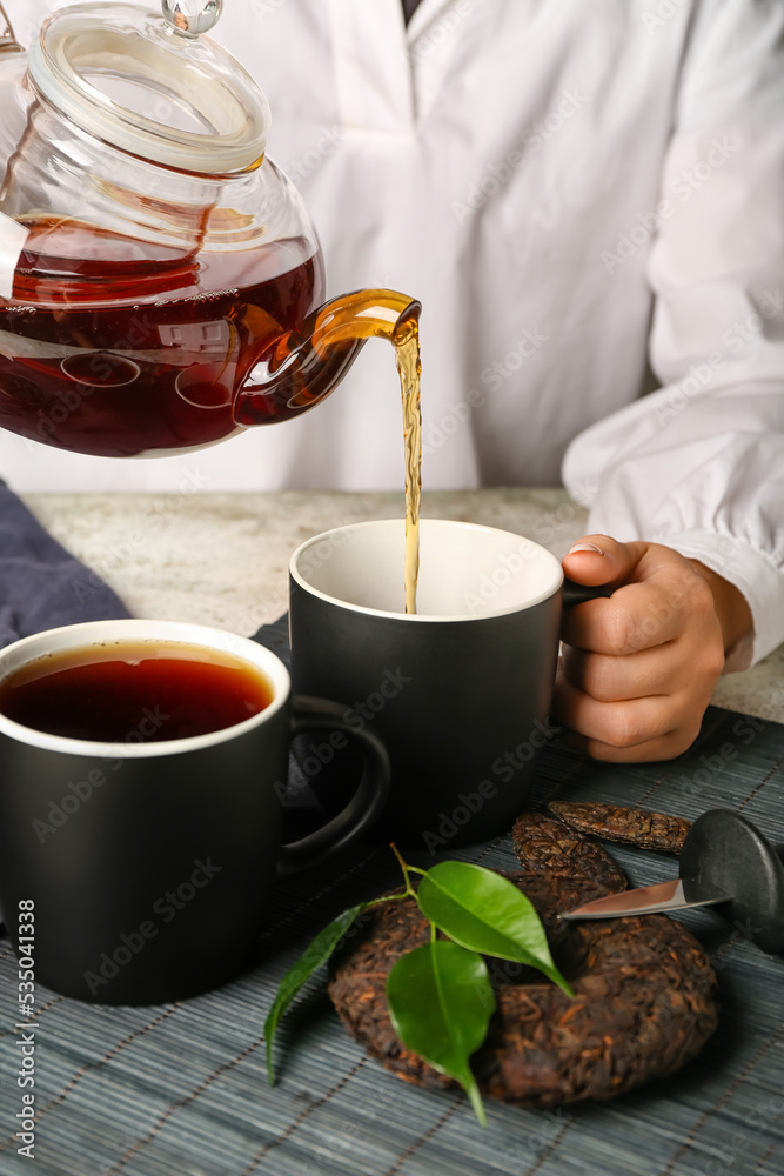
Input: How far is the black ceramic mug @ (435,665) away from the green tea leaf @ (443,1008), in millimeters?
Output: Approximately 114 millimeters
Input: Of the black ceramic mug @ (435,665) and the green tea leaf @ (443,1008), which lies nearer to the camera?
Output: The green tea leaf
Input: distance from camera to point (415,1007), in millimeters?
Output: Approximately 416 millimeters
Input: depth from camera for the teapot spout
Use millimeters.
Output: Approximately 497 millimeters
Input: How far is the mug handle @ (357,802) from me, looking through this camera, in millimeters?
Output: Approximately 485 millimeters
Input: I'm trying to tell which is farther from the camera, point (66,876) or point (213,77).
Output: Point (213,77)
